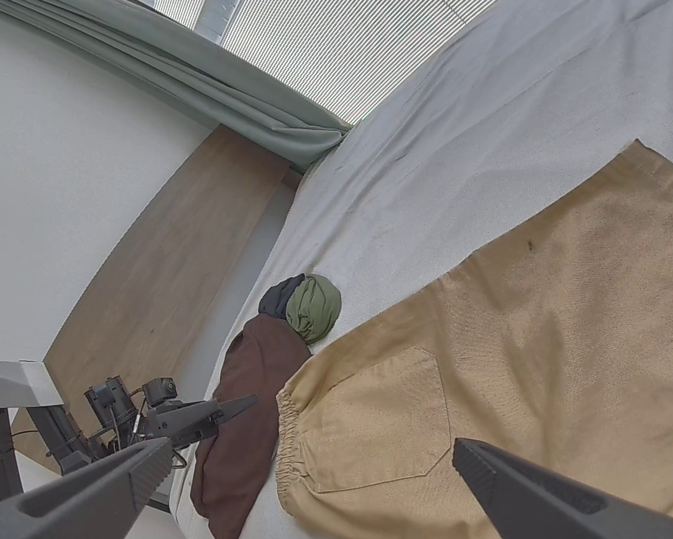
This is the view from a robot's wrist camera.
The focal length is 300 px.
| the surface at (451, 348) observed depth (centimeters) | 25.4 |
| camera range to the surface at (247, 440) (centimeters) | 42.8 |
| larger camera distance the surface at (269, 376) or the surface at (162, 447) | surface at (269, 376) |
| the surface at (378, 82) farther than the surface at (468, 447) by (centimeters) | 104.2 |
| estimated 3D distance, the surface at (468, 447) to the surface at (162, 447) (centimeters) | 9.1 |
| the surface at (451, 348)–the surface at (247, 440) distance (centimeters) | 35.8 |
